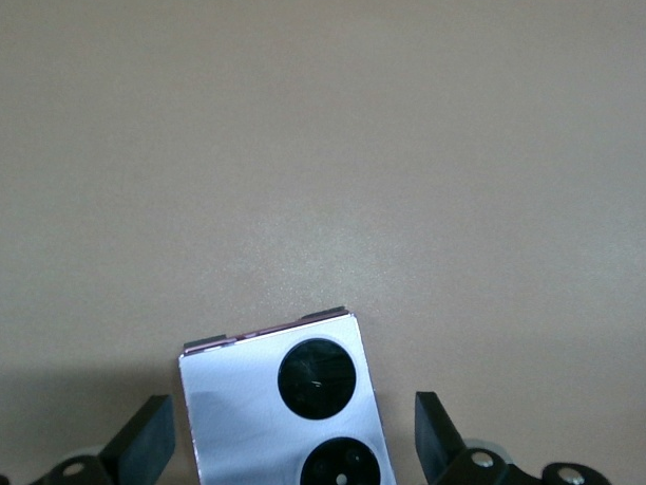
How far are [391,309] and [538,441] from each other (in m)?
0.096

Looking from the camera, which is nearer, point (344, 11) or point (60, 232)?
point (60, 232)

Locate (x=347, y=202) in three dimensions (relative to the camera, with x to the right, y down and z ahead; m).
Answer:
(0.012, -0.020, 0.203)

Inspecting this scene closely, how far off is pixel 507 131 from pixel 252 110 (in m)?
0.141

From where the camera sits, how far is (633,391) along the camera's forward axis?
0.210 metres

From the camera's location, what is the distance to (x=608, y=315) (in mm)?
217

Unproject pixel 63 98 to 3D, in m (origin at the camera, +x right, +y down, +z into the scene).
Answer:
(-0.120, -0.066, 0.188)

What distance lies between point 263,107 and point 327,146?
0.038 m

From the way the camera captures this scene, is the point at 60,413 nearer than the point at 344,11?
Yes

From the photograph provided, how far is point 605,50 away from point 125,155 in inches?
11.37

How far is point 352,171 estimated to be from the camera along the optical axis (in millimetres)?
207

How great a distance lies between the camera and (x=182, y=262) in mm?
182

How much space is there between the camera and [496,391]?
197 mm

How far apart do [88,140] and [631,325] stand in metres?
0.291

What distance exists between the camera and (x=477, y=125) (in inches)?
8.95

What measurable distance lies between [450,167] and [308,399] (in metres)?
0.140

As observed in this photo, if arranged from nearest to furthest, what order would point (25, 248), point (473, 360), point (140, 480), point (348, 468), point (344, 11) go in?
point (140, 480)
point (348, 468)
point (25, 248)
point (473, 360)
point (344, 11)

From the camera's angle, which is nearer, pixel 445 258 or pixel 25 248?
pixel 25 248

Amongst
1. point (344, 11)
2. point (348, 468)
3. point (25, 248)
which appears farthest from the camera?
point (344, 11)

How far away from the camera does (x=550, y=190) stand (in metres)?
0.227

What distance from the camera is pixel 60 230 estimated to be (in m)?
0.175

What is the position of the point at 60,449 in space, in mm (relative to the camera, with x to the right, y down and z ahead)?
(-103, 81, 159)

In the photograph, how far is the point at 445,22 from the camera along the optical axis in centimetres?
23.8
